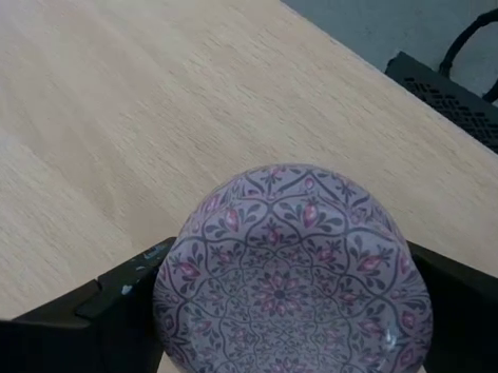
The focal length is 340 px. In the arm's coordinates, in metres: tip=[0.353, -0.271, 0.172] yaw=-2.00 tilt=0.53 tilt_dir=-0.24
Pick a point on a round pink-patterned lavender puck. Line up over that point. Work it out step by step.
Round pink-patterned lavender puck: at (293, 275)
Going straight down, the gripper lands at: (280, 249)
Error right in the picture ~ 0.002 m
Error up in the picture ~ -0.005 m
Picture right, in the arm's axes = (cos(yaw), sin(yaw)) = (cos(-2.00), sin(-2.00)) = (-0.416, -0.909)
Picture up, in the arm's axes = (-sin(yaw), cos(yaw)) = (0.909, -0.416)
Move = error right * picture right + error up * picture up = 0.002 * (-0.416, -0.909) + (-0.005) * (0.909, -0.416) = (-0.005, 0.000) m
Target = tip + move = (0.353, -0.271) + (-0.005, 0.000) = (0.348, -0.271) m
Distance to move = sqrt((-0.005)**2 + 0.000**2) = 0.005 m
Already lined up (within 0.02 m)? 0.005 < 0.02, so yes
